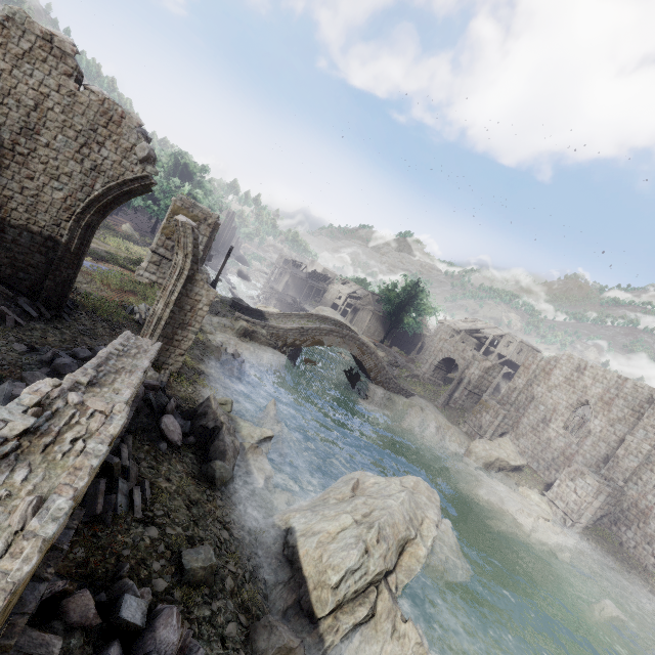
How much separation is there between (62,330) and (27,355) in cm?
236

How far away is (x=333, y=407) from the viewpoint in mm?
24953

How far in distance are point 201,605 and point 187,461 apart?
3.98m

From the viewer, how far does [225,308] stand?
26.3 m

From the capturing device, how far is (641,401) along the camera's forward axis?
22531mm

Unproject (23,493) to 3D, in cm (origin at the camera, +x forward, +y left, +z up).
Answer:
(216, 201, -110)

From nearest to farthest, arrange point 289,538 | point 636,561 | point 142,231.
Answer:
1. point 289,538
2. point 636,561
3. point 142,231

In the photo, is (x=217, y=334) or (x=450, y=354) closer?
(x=217, y=334)

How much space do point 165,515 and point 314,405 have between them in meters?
16.7

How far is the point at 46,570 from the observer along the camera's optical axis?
2.90 metres

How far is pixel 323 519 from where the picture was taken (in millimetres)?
9047

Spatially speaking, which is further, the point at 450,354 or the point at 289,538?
the point at 450,354

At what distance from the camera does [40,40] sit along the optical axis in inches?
344

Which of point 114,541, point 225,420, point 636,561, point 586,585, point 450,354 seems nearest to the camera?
point 114,541

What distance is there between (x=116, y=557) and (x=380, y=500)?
681 cm

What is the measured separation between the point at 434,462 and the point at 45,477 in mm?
24663

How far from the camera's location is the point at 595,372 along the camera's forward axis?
25.6 metres

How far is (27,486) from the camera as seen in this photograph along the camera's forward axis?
2.22 meters

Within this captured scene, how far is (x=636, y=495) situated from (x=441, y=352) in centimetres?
2084

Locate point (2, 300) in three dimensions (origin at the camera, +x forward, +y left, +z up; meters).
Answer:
(9.77, 9.69, 0.81)

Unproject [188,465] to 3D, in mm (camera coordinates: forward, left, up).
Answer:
(9086, 3847, -3819)

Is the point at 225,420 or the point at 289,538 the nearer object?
the point at 289,538

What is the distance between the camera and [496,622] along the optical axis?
12.3 meters
